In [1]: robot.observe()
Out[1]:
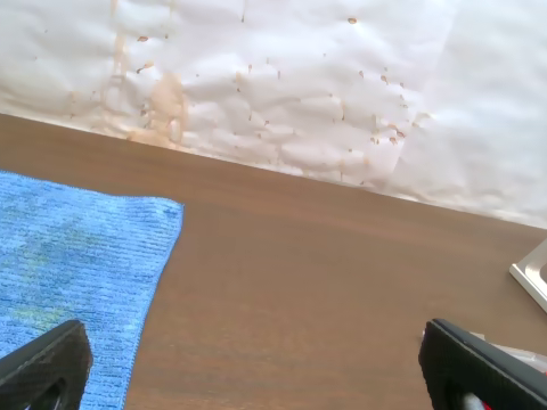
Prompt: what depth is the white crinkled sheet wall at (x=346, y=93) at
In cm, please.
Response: Roughly 58.2 centimetres.

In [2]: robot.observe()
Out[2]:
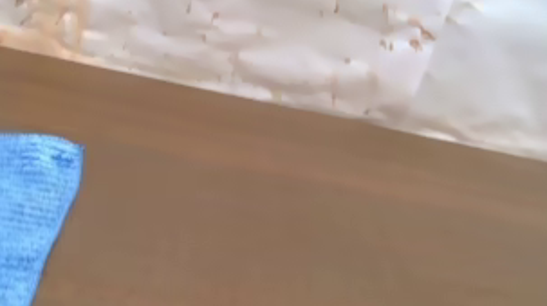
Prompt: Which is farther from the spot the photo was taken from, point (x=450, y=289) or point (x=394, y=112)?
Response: Point (x=394, y=112).

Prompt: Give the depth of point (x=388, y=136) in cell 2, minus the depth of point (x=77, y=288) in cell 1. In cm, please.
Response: 34.5 centimetres.

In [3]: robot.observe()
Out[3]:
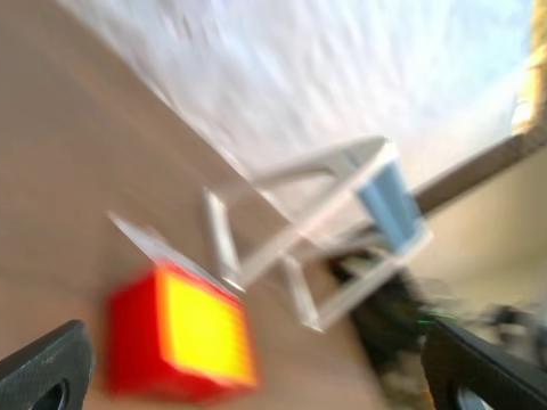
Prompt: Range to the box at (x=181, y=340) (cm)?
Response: Roughly 26.3 centimetres.

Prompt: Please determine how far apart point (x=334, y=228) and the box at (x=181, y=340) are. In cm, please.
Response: Roughly 90.3 centimetres.

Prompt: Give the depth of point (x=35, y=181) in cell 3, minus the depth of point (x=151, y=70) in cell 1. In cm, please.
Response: -26.1 centimetres.

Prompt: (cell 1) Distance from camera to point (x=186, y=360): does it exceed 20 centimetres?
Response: Yep.

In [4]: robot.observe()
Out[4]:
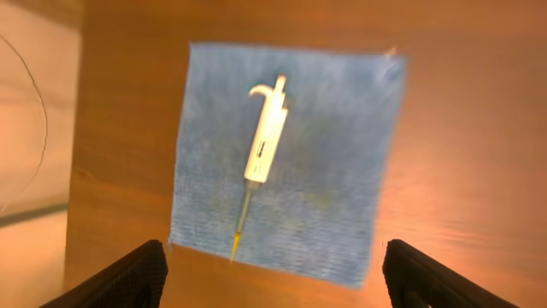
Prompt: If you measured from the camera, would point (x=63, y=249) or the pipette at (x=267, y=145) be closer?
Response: The pipette at (x=267, y=145).

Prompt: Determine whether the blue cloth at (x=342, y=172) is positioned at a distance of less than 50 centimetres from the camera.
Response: Yep.

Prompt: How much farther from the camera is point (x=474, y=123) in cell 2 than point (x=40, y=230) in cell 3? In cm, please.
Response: 41.8 centimetres.

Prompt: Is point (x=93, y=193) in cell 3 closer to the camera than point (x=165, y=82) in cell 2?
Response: Yep.

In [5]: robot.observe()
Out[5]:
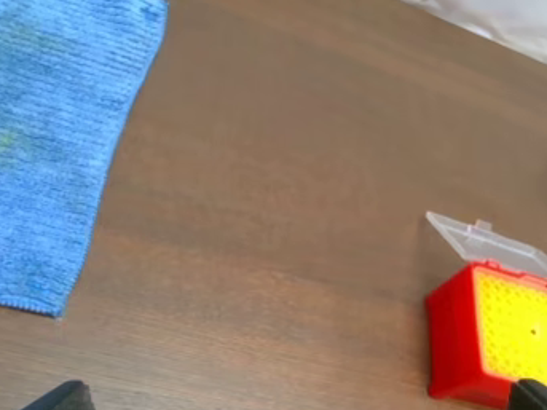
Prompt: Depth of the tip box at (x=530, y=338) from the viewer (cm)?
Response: Roughly 34.1 centimetres.

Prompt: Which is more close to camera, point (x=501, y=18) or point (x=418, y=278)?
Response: Point (x=418, y=278).

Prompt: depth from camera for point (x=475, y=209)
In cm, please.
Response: Roughly 48.1 centimetres.

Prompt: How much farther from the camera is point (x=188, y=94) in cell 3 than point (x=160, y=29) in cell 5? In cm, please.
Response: 18.4 centimetres.

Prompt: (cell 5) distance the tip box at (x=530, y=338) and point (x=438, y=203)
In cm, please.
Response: Roughly 16.0 centimetres.

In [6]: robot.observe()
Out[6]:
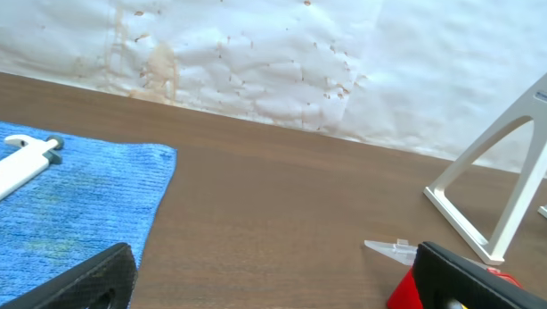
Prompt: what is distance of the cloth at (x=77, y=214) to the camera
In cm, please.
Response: Roughly 29.4 centimetres.

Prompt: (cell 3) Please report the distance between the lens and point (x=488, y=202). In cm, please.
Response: Roughly 157.9 centimetres.

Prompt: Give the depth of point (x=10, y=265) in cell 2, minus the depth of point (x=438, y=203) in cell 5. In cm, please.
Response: -15.2 centimetres.

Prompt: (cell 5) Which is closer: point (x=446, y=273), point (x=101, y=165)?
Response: Point (x=101, y=165).

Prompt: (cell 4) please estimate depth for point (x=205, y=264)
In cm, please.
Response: Roughly 41.9 centimetres.

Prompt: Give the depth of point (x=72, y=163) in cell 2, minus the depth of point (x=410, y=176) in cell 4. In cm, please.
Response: 5.6 centimetres.

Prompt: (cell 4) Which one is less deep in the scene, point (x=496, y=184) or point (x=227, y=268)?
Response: Point (x=496, y=184).

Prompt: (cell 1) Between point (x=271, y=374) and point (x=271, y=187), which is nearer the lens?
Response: Point (x=271, y=374).

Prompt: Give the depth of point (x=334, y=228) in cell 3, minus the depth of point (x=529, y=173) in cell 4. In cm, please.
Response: 80.0 centimetres.

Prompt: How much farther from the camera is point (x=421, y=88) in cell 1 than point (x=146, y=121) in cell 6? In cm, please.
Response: 8.5 centimetres.

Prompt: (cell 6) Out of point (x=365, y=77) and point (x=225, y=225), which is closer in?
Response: Point (x=225, y=225).

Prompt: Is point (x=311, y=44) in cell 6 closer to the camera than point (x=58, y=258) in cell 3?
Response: Nope.

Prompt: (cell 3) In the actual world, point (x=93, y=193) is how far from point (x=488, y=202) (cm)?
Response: Roughly 162.5 centimetres.

